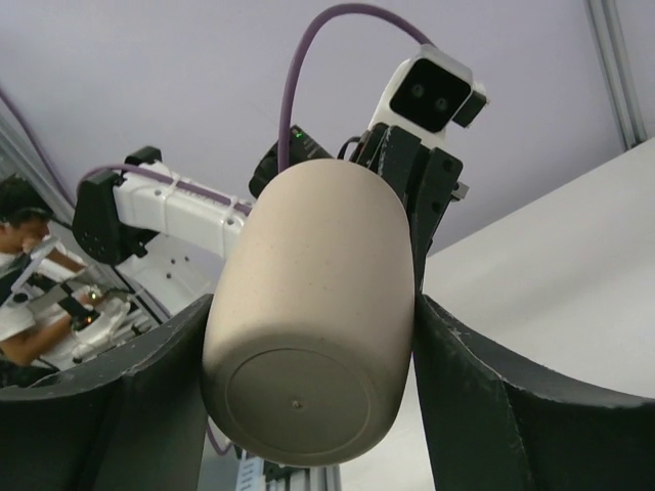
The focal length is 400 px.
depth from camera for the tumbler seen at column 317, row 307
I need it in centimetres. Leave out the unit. 10.1
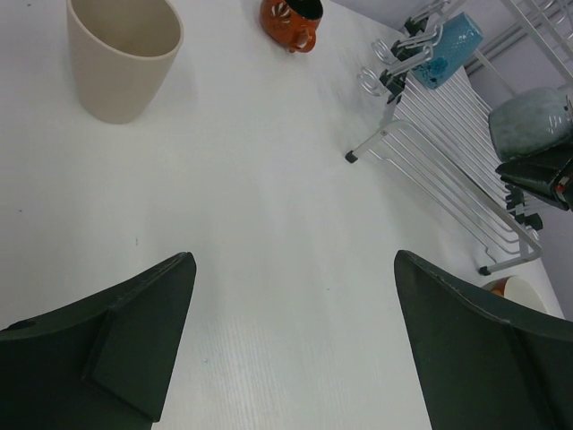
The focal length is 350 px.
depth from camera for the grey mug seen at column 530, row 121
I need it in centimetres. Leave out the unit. 43.6
